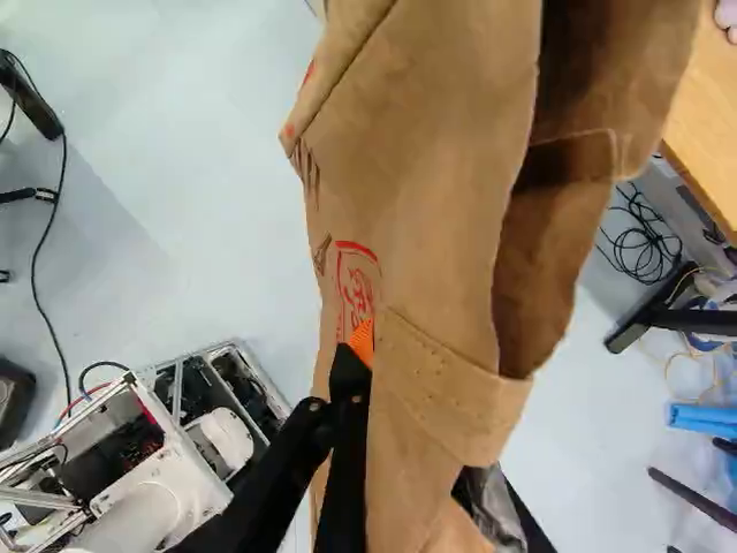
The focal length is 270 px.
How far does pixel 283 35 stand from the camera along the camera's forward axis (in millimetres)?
1212

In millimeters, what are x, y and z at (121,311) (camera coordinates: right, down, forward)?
(-1097, 101, 1165)

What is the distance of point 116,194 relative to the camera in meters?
1.179

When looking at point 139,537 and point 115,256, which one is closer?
point 139,537

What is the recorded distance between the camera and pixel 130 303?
116.9 centimetres

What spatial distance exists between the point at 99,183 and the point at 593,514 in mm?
2661

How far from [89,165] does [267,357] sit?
1157mm

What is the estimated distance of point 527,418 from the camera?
1202mm

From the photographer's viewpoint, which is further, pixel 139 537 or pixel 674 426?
pixel 674 426

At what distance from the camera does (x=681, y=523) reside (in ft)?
4.061

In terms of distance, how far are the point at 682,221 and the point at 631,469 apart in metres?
1.139

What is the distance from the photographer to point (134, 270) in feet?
3.851

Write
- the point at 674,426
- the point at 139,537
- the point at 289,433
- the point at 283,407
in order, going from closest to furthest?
1. the point at 289,433
2. the point at 139,537
3. the point at 283,407
4. the point at 674,426

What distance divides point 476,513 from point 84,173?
180.4 cm

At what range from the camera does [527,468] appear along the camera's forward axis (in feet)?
3.975

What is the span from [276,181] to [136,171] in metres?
0.617

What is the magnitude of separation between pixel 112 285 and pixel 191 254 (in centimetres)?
36.0

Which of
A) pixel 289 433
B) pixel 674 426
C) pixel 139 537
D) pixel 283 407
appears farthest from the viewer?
pixel 674 426

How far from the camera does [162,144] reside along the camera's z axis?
119.5 centimetres

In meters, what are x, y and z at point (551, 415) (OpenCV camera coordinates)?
(0.771, 0.568, 1.218)

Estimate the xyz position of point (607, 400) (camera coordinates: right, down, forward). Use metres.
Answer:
(1.039, 0.509, 1.229)

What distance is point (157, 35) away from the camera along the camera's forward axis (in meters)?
1.204

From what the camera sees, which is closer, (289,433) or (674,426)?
(289,433)
